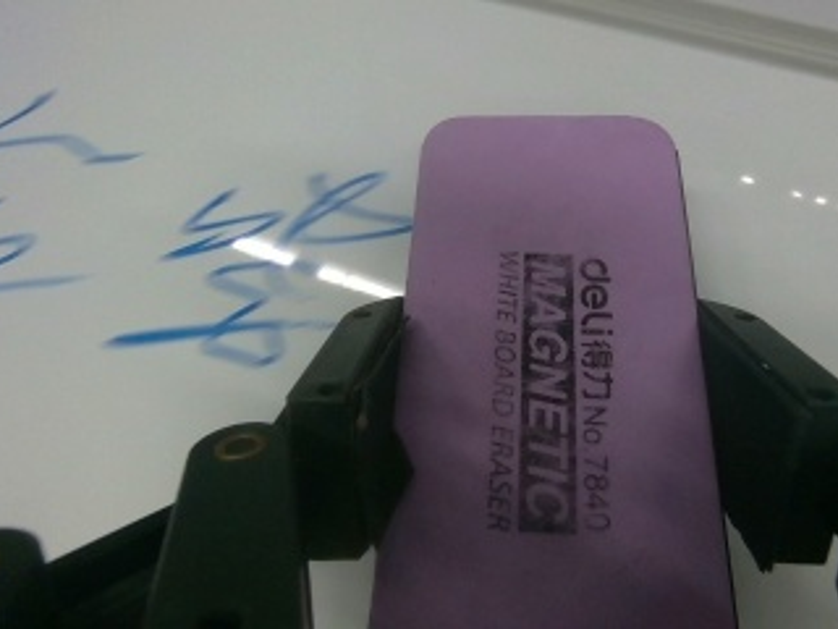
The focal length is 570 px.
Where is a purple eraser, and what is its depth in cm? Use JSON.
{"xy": [556, 530], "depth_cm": 7.5}
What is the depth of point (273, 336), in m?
0.126
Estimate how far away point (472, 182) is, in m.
0.094
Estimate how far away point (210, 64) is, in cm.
16.0
